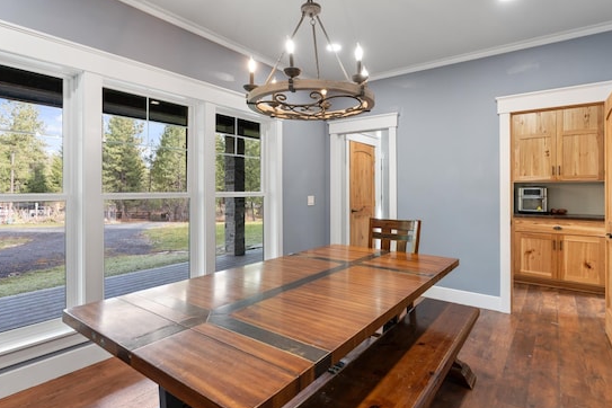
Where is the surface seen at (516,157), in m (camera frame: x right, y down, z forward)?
(2.92, -0.65, 4.75)

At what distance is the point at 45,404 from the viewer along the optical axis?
2.07 meters

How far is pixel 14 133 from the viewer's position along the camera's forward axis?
2.23 m

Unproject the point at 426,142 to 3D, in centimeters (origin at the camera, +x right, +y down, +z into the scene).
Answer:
(139, -71, 395)

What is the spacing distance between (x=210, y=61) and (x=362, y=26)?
143cm

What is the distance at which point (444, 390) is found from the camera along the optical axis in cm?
220

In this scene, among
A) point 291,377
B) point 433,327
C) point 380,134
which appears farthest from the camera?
point 380,134

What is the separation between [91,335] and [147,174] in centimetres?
185

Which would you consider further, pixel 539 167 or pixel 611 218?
pixel 539 167

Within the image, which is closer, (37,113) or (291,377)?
(291,377)

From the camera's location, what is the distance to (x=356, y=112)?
207cm

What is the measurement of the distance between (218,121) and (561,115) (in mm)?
4236

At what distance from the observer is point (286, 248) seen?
408 centimetres

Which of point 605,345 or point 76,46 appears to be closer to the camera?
point 76,46

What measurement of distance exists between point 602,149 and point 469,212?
2.02 metres

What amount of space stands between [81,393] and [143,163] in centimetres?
166

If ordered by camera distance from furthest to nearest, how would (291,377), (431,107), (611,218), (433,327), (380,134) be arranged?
(380,134)
(431,107)
(611,218)
(433,327)
(291,377)

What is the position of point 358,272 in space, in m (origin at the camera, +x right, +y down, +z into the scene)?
(0.32, 0.41, 2.12)

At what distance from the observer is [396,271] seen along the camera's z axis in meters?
2.13

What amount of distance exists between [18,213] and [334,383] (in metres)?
2.26

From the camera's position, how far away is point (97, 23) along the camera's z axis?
2446 millimetres

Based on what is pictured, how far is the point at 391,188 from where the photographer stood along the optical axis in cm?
424

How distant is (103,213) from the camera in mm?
2549
